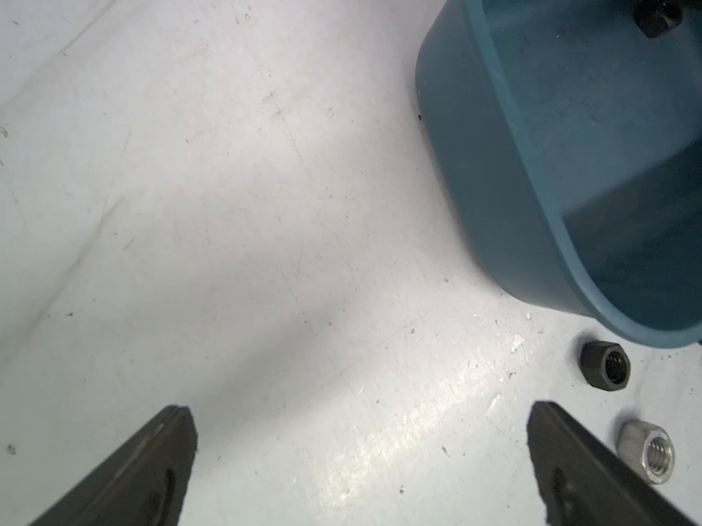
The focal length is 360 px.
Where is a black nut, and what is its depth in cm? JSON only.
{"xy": [604, 362], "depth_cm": 17.8}
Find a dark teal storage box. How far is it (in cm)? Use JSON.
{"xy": [643, 165], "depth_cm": 21.9}
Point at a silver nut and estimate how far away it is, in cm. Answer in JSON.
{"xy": [643, 442], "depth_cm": 18.4}
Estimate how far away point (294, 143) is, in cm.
15.6
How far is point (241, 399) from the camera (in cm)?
13.7
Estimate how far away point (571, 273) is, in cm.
10.8
